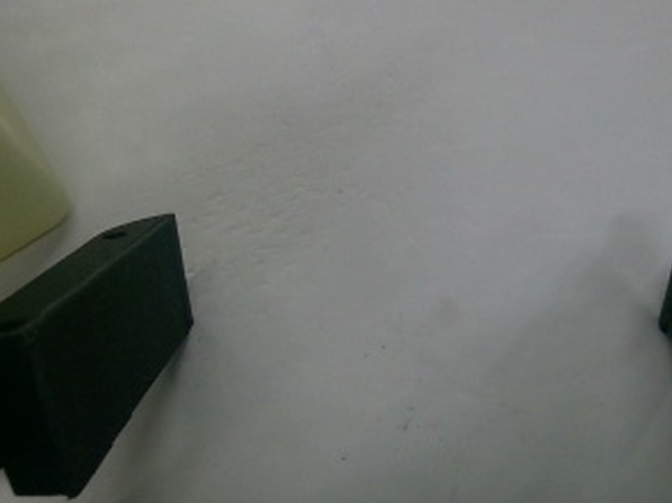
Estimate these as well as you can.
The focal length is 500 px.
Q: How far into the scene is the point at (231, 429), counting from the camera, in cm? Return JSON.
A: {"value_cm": 9.2}
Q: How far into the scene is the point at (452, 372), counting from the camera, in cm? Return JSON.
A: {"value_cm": 9.2}
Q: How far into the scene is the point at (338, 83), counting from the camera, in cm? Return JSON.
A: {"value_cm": 12.2}
